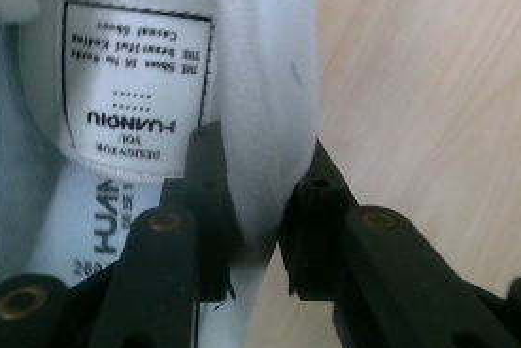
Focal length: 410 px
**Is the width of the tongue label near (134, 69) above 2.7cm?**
Yes

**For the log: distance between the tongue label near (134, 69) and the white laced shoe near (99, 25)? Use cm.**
The distance from the tongue label near (134, 69) to the white laced shoe near (99, 25) is 1.6cm.

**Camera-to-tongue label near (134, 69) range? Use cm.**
Relative to the camera, the tongue label near (134, 69) sits at a depth of 12.1cm.

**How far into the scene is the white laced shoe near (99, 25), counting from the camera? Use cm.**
The distance between the lens and the white laced shoe near (99, 25) is 11.8cm.

